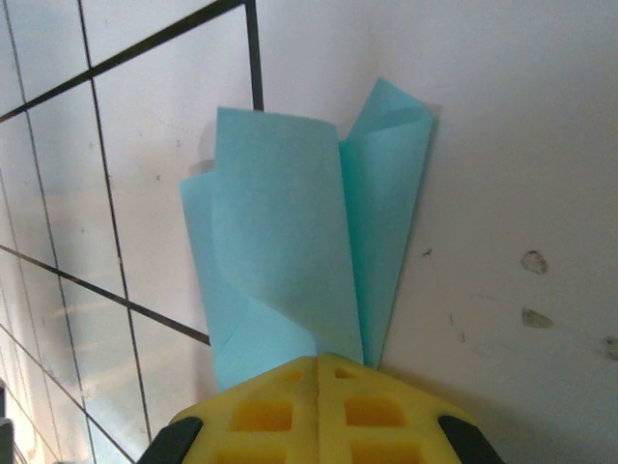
how far away is the spot at (404, 51) from the camera in this shot
Answer: 0.069 m
how far away is the spot at (410, 110) from the camera in this shot
Answer: 0.070 m
how far away is the spot at (160, 56) from the camera in this shot
Answer: 0.120 m
how far away is the spot at (218, 340) from the camera in this shot
Answer: 0.122 m
how far away is the spot at (173, 303) from the camera in this shot
Answer: 0.145 m
